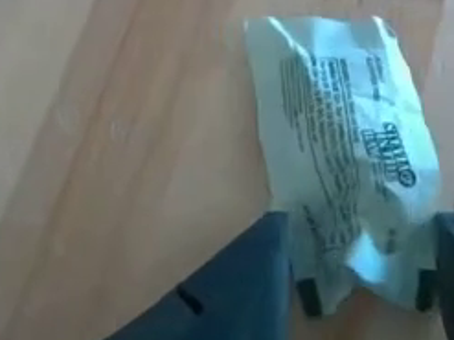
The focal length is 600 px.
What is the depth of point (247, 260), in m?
0.083
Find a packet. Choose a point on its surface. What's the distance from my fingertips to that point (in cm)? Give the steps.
Where the fingertips would meet: pixel (375, 246), depth: about 10.9 cm
Packet: pixel (366, 254), depth: about 10.1 cm
Ahead = object depth - fingertip depth = 10.1 - 10.9 = -0.8 cm
Right of the fingertips: about -0.2 cm
Down from the fingertips: about 0.0 cm
Distance = sqrt(ahead^2 + right^2 + down^2) = sqrt((-0.8)^2 + (-0.2)^2 + 0.0^2) = 0.8 cm
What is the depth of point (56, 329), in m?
0.105
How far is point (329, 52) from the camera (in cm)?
11.4
